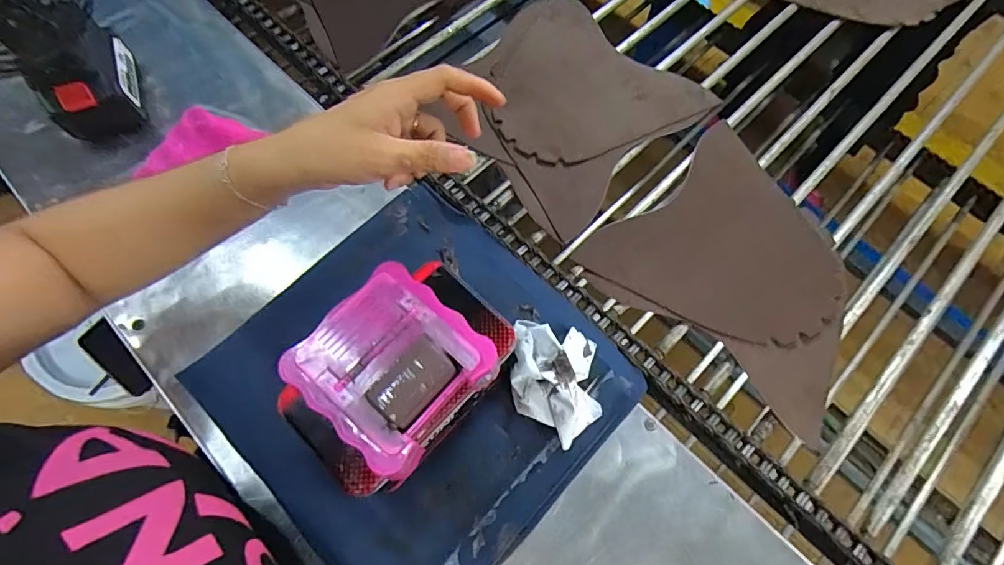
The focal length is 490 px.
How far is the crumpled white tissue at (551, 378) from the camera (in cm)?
42.7
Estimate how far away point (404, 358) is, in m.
0.32
